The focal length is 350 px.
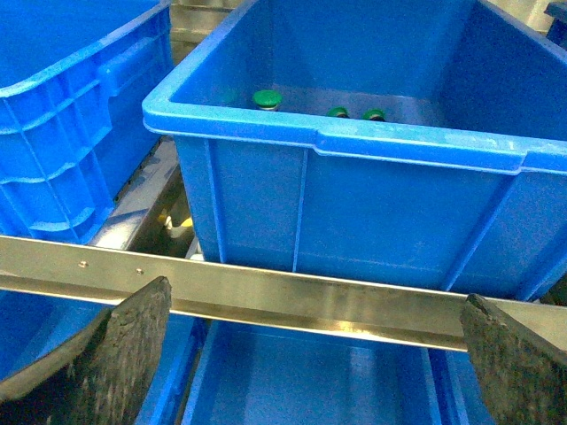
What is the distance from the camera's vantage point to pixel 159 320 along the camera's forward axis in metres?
0.09

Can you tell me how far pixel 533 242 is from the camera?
26.4 centimetres

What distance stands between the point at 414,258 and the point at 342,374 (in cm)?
58.7

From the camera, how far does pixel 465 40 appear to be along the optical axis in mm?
543

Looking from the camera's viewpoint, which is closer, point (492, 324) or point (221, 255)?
point (492, 324)

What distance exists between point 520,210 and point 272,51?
19.88 inches

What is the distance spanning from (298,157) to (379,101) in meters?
0.45

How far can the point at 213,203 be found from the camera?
270mm

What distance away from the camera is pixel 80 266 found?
30.5 centimetres

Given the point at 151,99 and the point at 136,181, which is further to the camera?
the point at 136,181

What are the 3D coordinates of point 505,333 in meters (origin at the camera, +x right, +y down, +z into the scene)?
(0.053, 0.028, 0.083)

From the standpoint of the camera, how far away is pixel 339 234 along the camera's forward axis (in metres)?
0.28

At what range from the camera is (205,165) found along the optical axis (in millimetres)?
251

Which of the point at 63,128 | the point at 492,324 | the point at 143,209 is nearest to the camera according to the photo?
the point at 492,324

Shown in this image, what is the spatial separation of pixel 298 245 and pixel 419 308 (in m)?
0.11

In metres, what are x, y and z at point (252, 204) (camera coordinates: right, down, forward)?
(-0.024, -0.010, 0.273)

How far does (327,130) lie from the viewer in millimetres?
205

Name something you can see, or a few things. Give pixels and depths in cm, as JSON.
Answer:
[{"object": "steel rail", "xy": [309, 297], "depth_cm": 29.9}]
